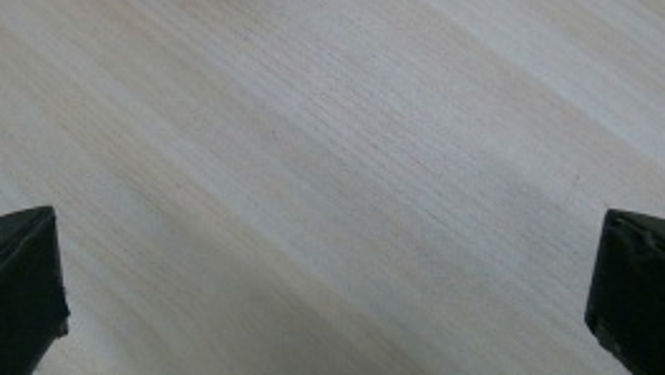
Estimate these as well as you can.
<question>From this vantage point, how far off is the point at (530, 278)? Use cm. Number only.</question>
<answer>14.2</answer>
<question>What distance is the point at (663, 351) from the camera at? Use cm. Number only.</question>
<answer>8.0</answer>
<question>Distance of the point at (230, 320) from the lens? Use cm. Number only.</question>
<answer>13.3</answer>
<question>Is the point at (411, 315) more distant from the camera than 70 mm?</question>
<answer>yes</answer>
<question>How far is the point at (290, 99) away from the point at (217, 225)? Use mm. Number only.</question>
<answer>39</answer>
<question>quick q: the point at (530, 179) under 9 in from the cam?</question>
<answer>yes</answer>
